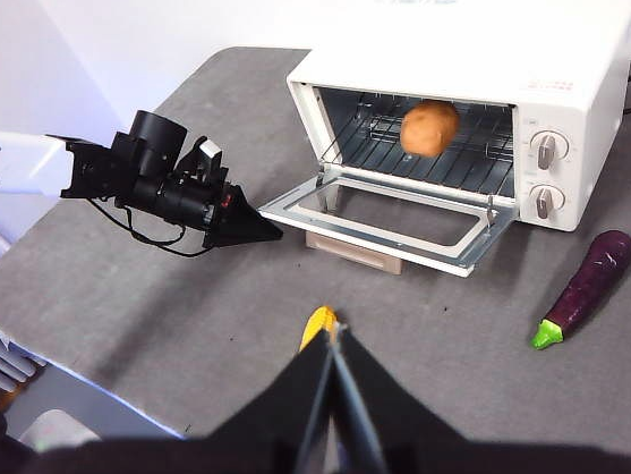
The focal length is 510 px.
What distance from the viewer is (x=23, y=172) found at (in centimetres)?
51.1

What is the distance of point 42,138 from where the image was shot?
0.522 metres

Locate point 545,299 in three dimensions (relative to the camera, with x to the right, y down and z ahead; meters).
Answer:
(0.261, 0.071, 0.570)

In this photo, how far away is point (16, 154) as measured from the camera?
504 mm

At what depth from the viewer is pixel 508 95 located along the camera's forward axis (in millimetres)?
499

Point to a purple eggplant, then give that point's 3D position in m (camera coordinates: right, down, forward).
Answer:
[587, 286], at (0.286, 0.052, 0.528)

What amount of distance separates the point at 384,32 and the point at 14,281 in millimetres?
704

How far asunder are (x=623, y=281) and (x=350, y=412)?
0.568 meters

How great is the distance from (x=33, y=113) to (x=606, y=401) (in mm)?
1588

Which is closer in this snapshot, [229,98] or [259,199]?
[259,199]

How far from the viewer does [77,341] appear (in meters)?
0.734

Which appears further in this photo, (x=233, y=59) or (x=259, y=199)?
(x=233, y=59)

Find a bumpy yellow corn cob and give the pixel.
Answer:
[318,324]

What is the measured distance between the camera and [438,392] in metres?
0.537

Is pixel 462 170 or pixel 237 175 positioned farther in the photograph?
pixel 237 175

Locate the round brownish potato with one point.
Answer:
(428, 127)

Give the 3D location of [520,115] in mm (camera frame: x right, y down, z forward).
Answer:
(204, -121, 502)

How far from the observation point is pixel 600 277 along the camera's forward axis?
0.530 m

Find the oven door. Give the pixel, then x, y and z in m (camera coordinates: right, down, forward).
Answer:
[385, 214], at (0.100, -0.032, 0.725)

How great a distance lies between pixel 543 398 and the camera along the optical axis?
1.649 feet

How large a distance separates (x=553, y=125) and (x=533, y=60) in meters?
0.083

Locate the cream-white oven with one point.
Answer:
[476, 37]
